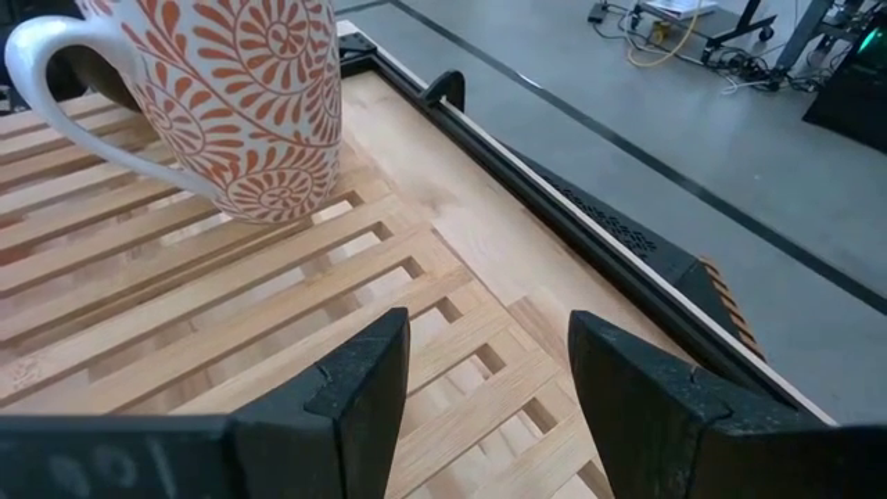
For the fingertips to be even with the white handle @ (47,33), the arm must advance 0.046 m.
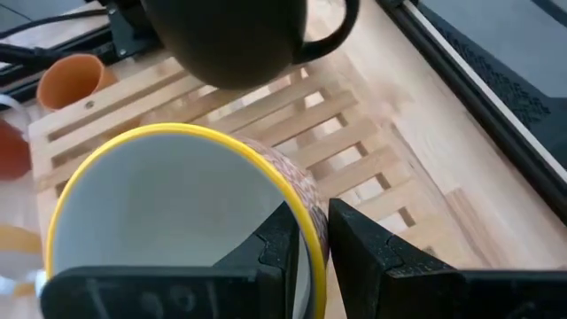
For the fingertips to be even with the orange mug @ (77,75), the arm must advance 0.302 m.
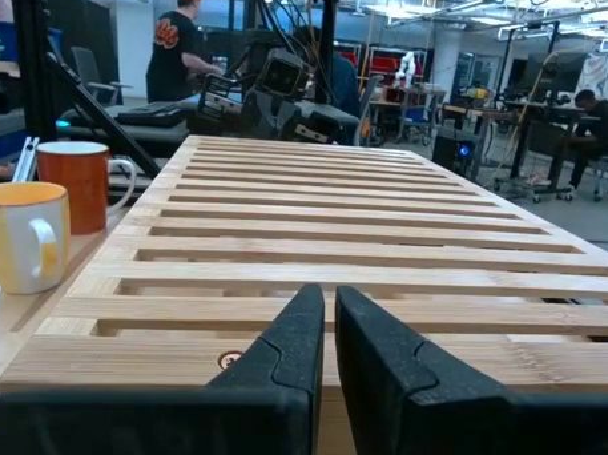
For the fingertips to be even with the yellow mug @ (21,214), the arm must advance 0.300 m.
